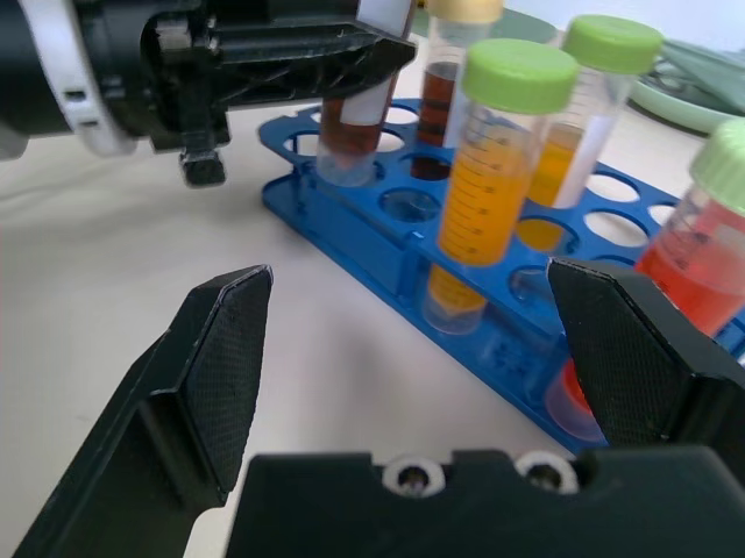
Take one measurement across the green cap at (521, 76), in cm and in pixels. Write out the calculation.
True span ≈ 3.2 cm
Edge pixels: (465, 66), (573, 86)
Apparent span = √((573 − 465)² + (86 − 66)²) = 110 px
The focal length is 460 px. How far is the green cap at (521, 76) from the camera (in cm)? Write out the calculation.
Depth = focal length × true span ÷ apparent span = 460 × 3.2 ÷ 110 = 13.4 cm
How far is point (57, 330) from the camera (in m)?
0.191
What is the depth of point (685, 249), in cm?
12.5
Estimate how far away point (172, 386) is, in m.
0.061
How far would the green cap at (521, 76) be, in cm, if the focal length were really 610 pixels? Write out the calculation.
Depth = focal length × true span ÷ apparent span = 610 × 3.2 ÷ 110 = 17.7 cm
